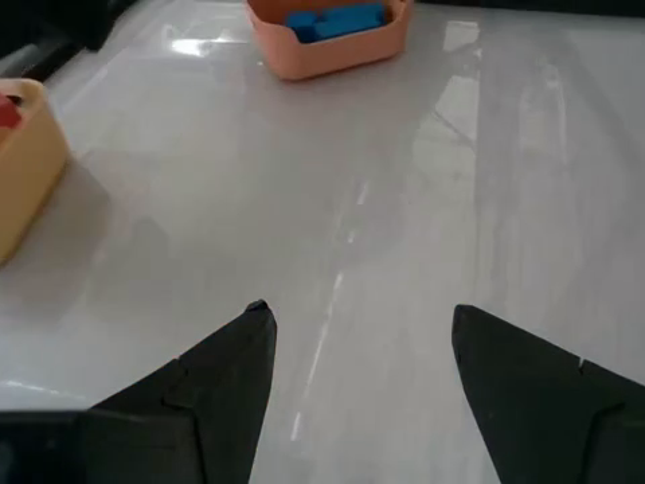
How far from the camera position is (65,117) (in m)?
0.414

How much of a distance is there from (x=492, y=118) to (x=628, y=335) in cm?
20.7

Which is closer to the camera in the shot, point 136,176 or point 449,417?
point 449,417

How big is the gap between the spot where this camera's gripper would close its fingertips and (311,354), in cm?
14.2

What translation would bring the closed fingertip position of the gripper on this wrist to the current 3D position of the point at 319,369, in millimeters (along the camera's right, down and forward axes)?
(-13, 49, 128)

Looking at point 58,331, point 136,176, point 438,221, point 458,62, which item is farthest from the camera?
point 458,62

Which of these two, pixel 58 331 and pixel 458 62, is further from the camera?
pixel 458 62

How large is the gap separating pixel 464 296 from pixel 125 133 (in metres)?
0.321

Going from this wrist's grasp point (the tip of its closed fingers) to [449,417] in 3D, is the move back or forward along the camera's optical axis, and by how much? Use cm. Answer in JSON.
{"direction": "forward", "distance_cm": 10.7}

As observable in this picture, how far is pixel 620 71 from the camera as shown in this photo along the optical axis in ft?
1.318

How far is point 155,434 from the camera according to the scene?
4.7cm

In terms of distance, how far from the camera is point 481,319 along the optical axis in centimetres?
9.5

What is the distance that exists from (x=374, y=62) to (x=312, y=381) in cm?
33.2

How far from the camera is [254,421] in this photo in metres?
0.087

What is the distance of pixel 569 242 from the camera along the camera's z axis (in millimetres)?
286

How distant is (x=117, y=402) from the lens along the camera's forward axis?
6.0 cm

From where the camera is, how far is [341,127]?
1.243 feet

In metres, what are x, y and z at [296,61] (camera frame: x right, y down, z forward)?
(-0.024, -0.168, 0.406)

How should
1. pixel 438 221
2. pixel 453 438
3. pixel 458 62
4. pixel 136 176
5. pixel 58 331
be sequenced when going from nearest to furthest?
pixel 453 438, pixel 58 331, pixel 438 221, pixel 136 176, pixel 458 62

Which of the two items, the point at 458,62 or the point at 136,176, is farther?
the point at 458,62

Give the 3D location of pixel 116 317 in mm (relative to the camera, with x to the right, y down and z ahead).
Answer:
(-125, 46, 264)

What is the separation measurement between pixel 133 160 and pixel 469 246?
27.8cm

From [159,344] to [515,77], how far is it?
0.382m

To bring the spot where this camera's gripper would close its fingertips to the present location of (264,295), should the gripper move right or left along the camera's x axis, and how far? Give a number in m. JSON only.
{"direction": "left", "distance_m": 0.048}

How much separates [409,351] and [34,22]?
24.1 centimetres

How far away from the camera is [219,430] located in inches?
2.64

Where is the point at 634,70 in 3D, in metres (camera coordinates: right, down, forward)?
(0.292, -0.160, 0.402)
